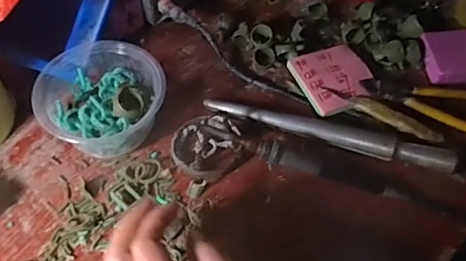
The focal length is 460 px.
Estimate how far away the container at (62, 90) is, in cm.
43.5
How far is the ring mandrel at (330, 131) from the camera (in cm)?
44.4
